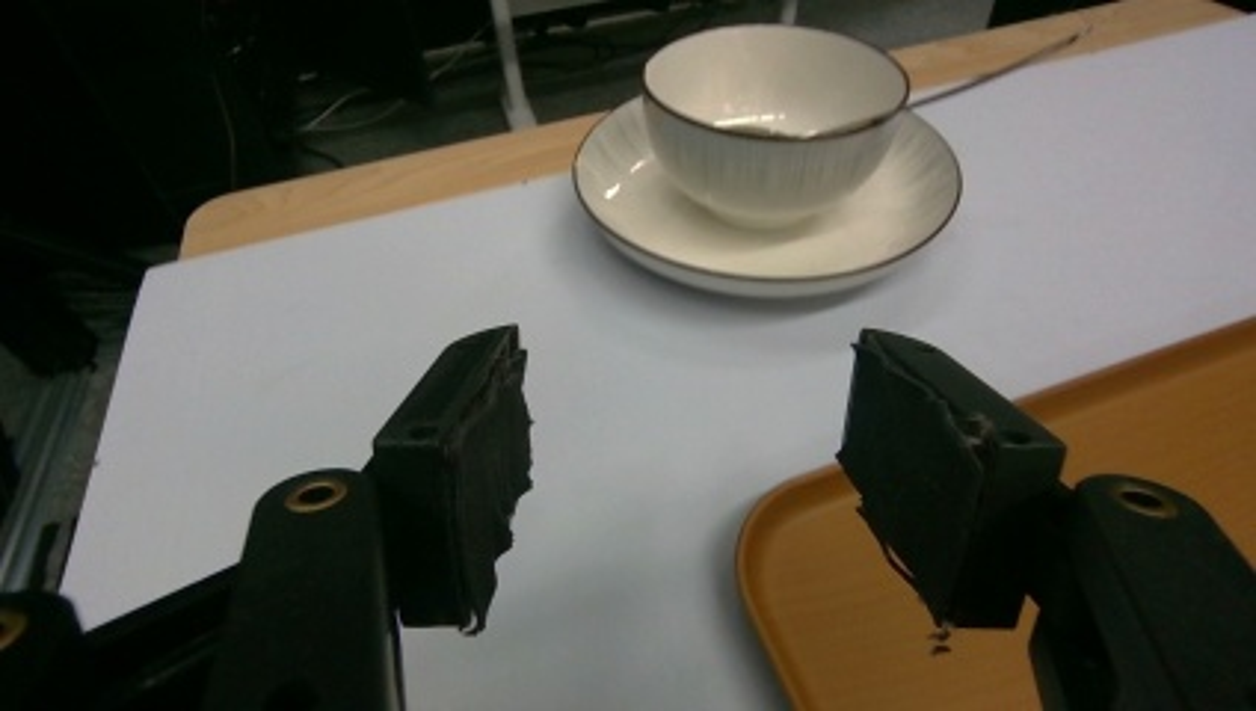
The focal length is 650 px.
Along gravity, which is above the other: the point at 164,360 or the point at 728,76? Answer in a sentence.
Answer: It's the point at 728,76.
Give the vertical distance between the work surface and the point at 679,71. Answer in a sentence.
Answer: Its height is 63 mm.
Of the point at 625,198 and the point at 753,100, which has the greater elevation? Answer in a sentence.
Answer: The point at 753,100 is higher.
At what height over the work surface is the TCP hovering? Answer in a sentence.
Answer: I'd estimate 112 mm.
